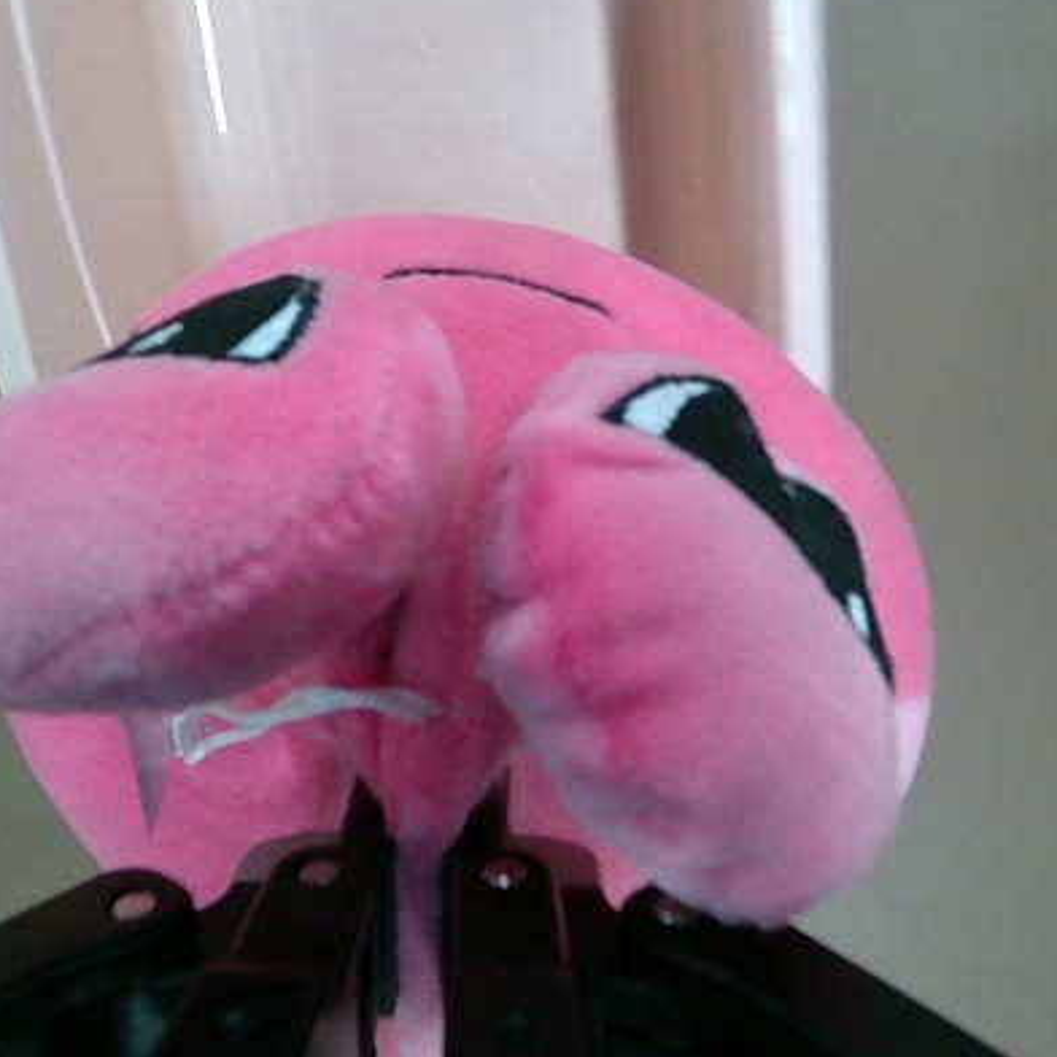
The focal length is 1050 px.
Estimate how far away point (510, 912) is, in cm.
11.0
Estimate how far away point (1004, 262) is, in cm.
42.1
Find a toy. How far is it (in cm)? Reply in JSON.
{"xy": [427, 508], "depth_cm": 10.6}
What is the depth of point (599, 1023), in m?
0.11
